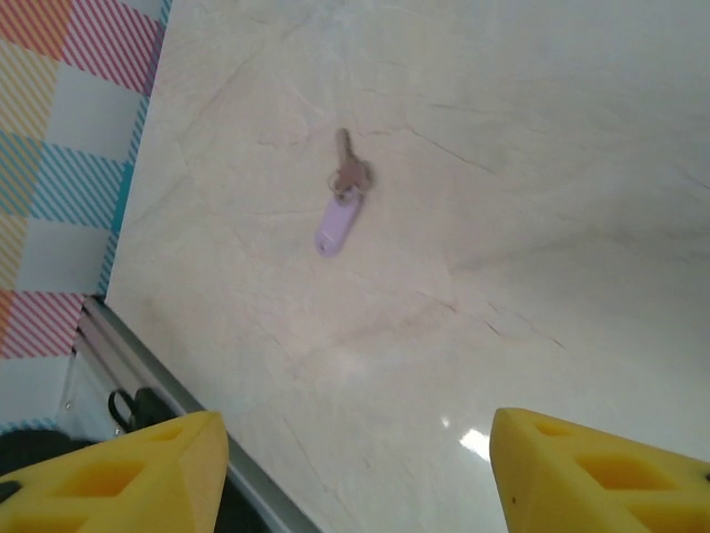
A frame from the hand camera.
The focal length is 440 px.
From where the picture was taken, the key at pixel (341,217) is about 26.3 cm away.
From where the picture was taken, point (193,393) is about 35.7 cm away.
From where the picture was taken, point (357,21) is about 27.4 cm away.
From where the picture was taken, point (510,495) is about 8.2 cm away.
From where the picture was taken, point (217,100) is about 38.1 cm away.
From where the picture was taken, point (47,344) is about 53.9 cm away.
